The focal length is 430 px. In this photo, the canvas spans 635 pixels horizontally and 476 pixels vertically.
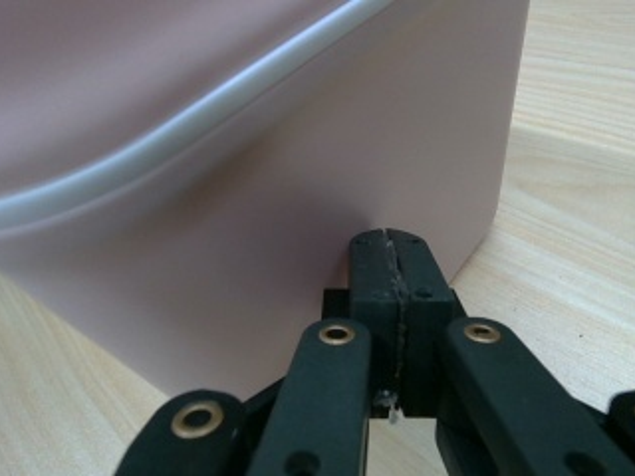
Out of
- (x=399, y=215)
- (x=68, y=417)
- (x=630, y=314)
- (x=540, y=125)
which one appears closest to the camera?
(x=399, y=215)

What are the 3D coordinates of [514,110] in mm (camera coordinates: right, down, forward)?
(117, -76, 247)

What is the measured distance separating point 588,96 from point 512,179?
3.39 inches

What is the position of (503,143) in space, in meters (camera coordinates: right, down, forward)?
(0.069, -0.035, 0.155)

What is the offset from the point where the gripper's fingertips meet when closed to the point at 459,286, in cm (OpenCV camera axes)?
(4.4, 1.4, 6.6)

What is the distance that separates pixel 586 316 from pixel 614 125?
0.407ft

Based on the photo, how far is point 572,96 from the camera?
24.4 cm

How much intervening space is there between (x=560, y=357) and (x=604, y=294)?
35mm

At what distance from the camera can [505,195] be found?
0.205 m

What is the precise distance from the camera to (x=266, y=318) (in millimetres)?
84

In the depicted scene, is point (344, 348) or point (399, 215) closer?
point (344, 348)

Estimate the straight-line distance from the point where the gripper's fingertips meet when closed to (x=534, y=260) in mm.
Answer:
101

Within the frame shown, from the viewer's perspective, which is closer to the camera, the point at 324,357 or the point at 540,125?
the point at 324,357

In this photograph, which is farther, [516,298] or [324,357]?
[516,298]

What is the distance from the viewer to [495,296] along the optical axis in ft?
0.561

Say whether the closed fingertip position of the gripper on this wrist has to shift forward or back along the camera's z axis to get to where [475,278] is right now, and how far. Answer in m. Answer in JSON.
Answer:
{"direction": "forward", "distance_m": 0.067}

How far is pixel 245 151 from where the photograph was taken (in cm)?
6.2

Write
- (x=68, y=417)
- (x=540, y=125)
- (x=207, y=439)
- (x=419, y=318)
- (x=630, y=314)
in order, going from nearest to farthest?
(x=207, y=439) < (x=419, y=318) < (x=630, y=314) < (x=68, y=417) < (x=540, y=125)

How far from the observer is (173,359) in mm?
77

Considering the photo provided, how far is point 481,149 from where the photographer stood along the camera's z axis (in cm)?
13.3

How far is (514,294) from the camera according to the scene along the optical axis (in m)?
0.170

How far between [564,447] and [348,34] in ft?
0.197

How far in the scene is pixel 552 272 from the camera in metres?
0.172

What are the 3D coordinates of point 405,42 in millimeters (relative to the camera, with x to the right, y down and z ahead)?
(15, -34, 74)

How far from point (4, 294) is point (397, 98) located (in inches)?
9.59

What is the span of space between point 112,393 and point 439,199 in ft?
0.499

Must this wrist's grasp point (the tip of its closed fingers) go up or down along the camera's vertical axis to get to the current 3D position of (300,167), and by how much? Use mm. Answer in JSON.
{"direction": "up", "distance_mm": 18}
